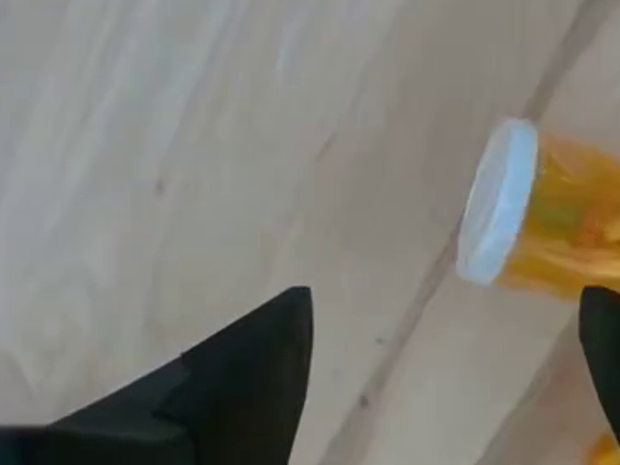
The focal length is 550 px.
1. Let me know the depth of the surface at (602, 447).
17.0 centimeters
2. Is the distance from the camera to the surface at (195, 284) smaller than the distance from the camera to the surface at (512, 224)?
no
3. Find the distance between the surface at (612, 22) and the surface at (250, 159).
11.7 centimeters
